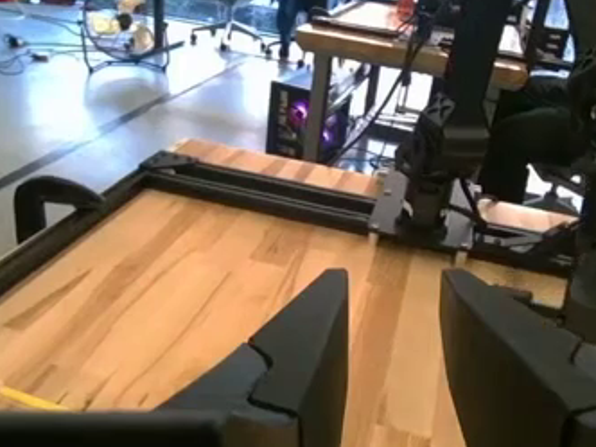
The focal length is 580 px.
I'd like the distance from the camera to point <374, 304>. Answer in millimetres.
Looking through the camera, point <374, 304> is about 605 mm away.

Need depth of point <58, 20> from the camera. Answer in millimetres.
The depth of point <58, 20> is 5079 mm.

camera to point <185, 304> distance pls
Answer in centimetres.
In camera coordinates, point <185, 304> has a depth of 58.0 cm.

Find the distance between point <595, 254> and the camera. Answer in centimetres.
Relative to the camera, point <595, 254> sits at a depth of 40.8 cm.

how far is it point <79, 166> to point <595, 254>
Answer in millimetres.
The 3D distance between point <79, 166> and point <595, 254> comes to 2881 mm.

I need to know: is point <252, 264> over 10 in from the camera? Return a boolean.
true

